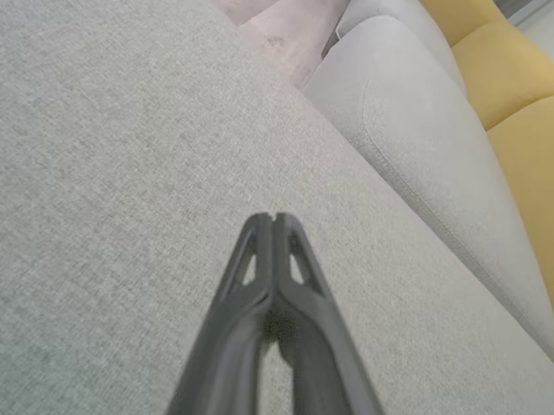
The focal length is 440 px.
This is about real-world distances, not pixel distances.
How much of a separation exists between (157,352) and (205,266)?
45 millimetres

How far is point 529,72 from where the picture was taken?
165.5cm

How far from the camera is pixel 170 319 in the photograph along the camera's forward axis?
16.1 centimetres

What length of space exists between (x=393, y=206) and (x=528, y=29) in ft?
9.781

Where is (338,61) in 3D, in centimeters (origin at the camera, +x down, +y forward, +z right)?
(-37.2, 111.5, 15.6)

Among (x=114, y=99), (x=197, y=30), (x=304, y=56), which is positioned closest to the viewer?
(x=114, y=99)

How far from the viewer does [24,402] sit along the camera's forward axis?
0.117m

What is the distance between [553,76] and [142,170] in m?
1.814

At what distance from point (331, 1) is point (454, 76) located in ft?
3.655

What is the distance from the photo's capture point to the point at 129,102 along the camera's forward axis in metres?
0.208

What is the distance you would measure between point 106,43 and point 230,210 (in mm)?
106

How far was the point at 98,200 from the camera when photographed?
16.5cm

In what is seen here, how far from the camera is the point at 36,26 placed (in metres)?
0.190

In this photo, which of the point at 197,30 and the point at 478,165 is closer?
the point at 197,30

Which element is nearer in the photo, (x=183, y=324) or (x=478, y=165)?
(x=183, y=324)

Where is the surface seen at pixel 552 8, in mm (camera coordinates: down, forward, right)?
(-1230, 2670, 1702)

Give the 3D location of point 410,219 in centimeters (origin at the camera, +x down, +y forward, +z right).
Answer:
(1.1, 41.5, 12.4)

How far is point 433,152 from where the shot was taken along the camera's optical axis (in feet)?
2.295

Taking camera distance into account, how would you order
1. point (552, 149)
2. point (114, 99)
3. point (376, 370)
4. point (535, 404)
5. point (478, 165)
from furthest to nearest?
point (552, 149) → point (478, 165) → point (535, 404) → point (376, 370) → point (114, 99)

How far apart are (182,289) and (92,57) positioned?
120mm

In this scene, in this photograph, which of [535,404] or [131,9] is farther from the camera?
[535,404]

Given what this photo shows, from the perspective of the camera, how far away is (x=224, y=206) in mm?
217

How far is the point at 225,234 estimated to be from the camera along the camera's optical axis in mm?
207
